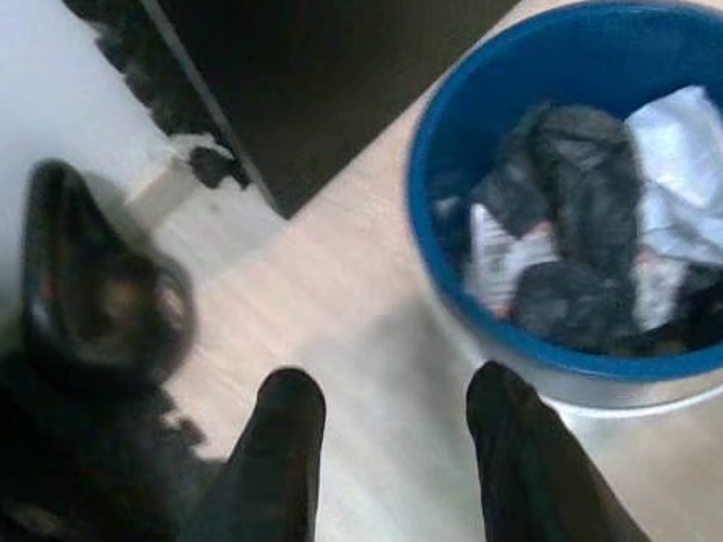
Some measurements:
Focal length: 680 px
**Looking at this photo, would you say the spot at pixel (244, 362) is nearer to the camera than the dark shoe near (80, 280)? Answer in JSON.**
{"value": false}

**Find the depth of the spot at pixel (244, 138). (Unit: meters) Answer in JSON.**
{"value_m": 0.674}

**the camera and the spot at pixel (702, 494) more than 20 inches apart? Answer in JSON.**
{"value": true}

